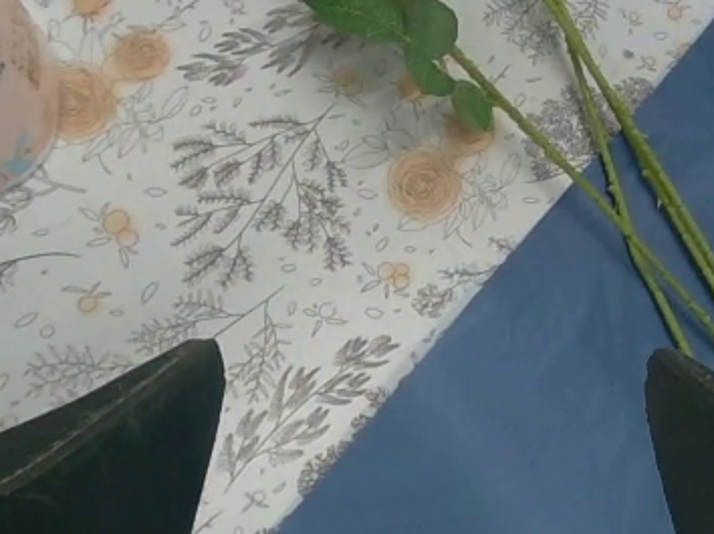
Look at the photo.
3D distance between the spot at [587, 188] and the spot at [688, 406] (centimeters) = 30.1
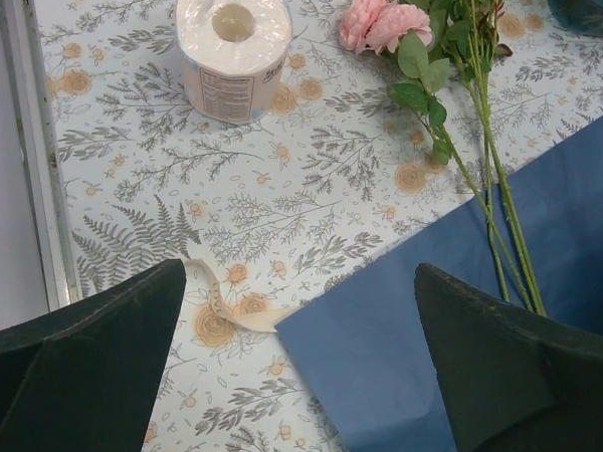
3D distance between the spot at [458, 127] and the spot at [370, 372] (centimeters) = 32.1
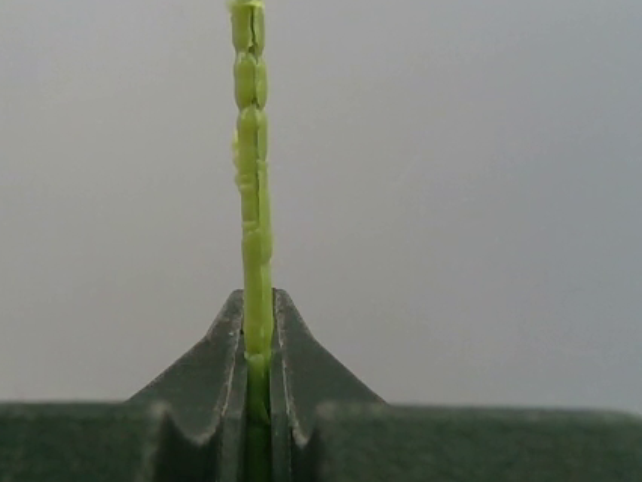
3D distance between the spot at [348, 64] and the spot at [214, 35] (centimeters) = 11.3
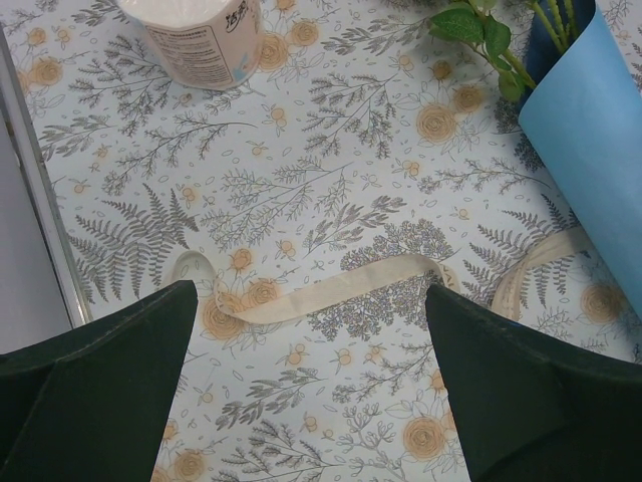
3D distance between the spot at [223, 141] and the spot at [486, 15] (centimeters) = 26.8
